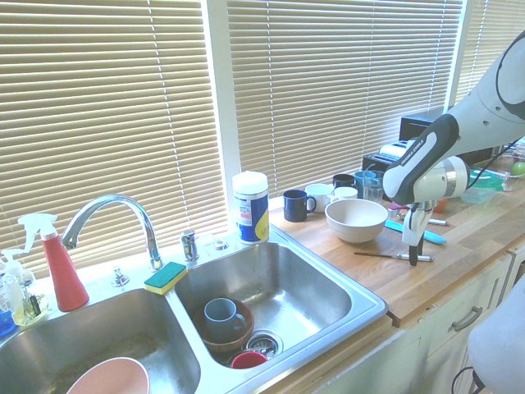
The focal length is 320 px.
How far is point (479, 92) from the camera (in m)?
0.496
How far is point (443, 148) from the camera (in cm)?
55.6
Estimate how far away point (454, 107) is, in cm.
54.8
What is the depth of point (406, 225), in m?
0.783
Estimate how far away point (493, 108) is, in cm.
47.9
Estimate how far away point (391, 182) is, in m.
0.697
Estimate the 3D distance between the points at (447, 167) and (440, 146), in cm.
15.0
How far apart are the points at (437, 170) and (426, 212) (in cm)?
17.2
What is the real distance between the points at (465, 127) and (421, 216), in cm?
31.3
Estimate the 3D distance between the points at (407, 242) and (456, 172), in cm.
20.6
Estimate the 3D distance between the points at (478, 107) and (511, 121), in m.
0.049
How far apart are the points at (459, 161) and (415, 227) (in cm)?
18.0
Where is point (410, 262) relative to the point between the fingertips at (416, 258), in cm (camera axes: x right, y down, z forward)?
-3.0, 0.3, -3.1
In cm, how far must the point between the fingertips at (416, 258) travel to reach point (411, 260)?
4.7
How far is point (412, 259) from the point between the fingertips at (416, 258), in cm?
4.9
